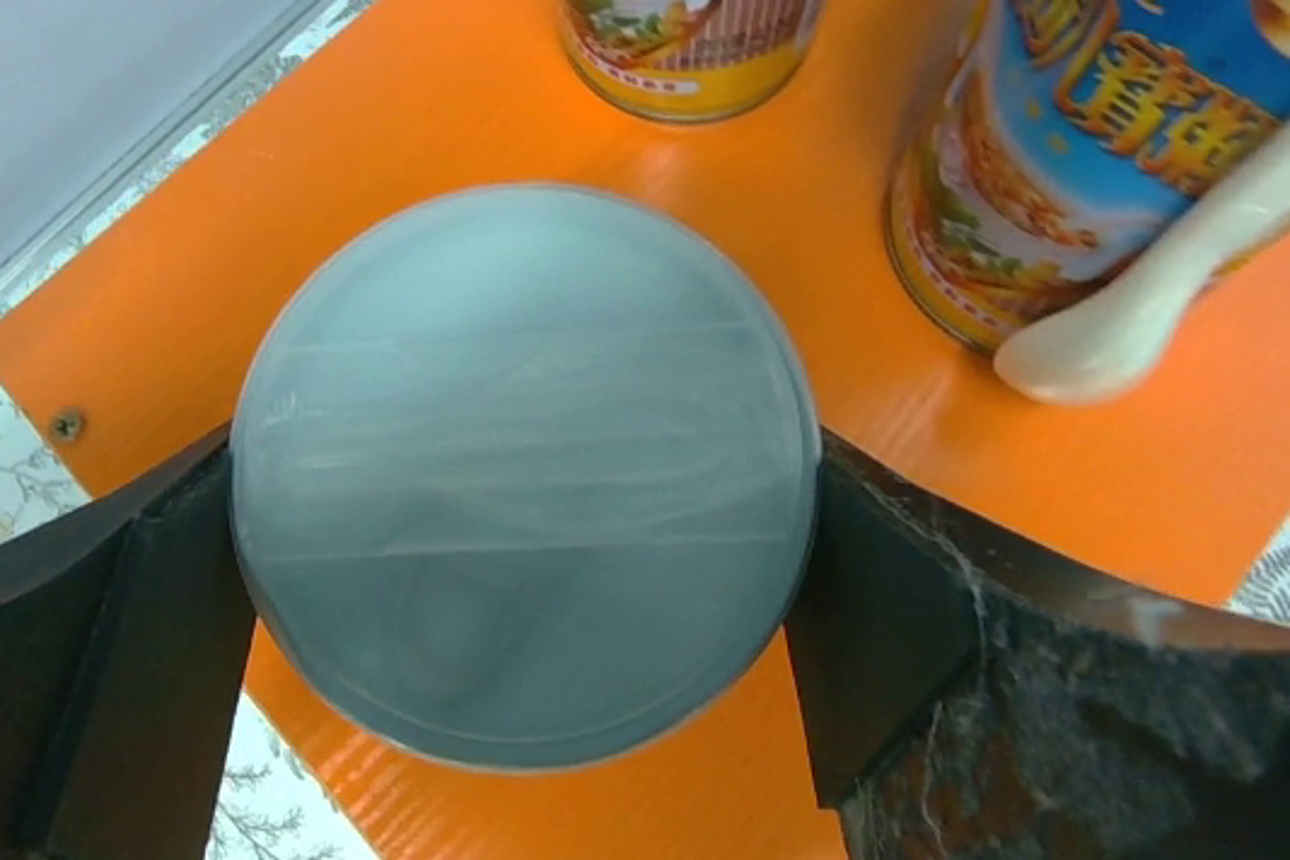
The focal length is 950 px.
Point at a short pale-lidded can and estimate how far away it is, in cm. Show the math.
Position in the image: (523, 472)
Endpoints: (233, 479), (817, 479)
Span in pixels = 817 − 233 = 584 px
Actual span ≈ 7.0 cm
Depth = focal length × actual span / span in pixels = 950 × 7.0 / 584 = 11.4 cm
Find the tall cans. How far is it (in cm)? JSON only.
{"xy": [1117, 73], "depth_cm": 12.5}
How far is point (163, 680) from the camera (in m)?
0.093
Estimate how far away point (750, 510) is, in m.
0.107
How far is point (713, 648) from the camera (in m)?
0.103
